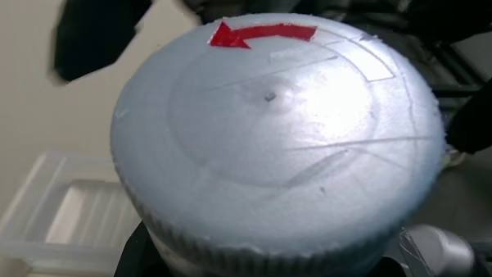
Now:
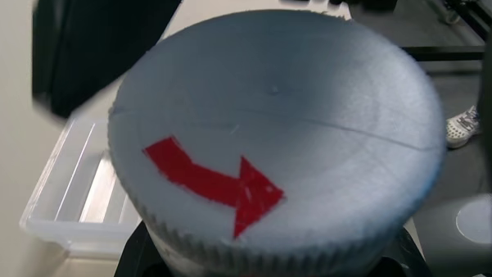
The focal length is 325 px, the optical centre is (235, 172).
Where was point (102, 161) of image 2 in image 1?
[70, 189]
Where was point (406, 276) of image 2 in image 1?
on the gripper
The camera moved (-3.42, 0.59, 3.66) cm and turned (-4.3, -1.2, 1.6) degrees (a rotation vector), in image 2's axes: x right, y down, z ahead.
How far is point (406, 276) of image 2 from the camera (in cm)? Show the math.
In image 1: it moves with the camera, so can't triangulate
Depth by eye ≈ 7.1 cm
